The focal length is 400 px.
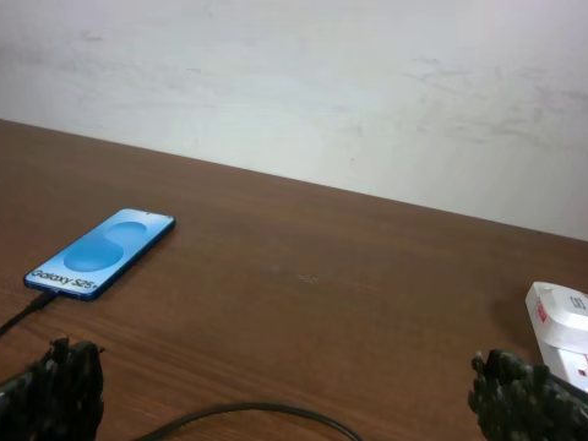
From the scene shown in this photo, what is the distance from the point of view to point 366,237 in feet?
1.687

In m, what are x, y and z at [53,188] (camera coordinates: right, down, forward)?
(-0.330, -0.045, 0.542)

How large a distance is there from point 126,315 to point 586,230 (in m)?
0.614

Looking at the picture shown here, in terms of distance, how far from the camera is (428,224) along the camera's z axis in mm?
561

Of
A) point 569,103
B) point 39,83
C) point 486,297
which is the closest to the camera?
point 486,297

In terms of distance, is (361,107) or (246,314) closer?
(246,314)

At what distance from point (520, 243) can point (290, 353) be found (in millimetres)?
386

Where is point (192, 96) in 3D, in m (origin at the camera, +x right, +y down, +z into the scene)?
(-0.164, -0.202, 0.645)

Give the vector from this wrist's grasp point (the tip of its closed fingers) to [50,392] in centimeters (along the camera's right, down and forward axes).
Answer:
(-4.7, -0.2, -1.9)

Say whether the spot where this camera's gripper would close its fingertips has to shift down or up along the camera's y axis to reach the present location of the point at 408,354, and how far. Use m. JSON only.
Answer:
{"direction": "down", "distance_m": 0.081}

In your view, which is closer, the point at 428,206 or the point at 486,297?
the point at 486,297

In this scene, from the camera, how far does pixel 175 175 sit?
2.040ft

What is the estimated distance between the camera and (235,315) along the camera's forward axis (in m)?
0.362

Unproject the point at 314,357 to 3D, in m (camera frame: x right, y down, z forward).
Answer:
(0.017, 0.112, 0.327)

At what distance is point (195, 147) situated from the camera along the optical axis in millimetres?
684

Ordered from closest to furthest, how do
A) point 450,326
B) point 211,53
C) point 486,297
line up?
point 450,326, point 486,297, point 211,53

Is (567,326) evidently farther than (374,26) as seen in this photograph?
No

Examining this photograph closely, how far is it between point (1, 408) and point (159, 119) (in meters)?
0.672

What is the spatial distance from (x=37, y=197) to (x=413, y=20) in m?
0.541

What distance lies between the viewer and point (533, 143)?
538 mm

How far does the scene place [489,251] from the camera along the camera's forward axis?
0.512 meters

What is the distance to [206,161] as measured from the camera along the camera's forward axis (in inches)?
27.10

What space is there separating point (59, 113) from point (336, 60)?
1.717 feet

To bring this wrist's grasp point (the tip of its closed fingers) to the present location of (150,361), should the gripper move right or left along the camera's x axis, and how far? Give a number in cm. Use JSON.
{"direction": "left", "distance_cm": 11.1}

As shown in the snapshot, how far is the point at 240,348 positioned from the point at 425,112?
16.38 inches

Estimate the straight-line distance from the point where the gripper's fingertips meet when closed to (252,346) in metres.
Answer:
0.249

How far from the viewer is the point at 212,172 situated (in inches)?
25.46
